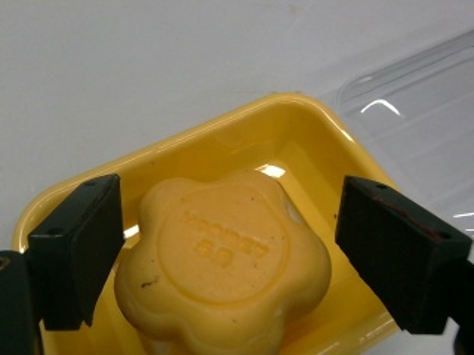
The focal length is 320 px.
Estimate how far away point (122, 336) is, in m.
0.12
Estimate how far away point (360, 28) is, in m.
0.20
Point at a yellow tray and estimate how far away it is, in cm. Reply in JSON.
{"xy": [233, 139], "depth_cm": 13.3}
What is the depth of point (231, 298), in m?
0.09
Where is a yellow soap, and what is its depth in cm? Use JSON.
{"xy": [221, 259], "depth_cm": 9.3}
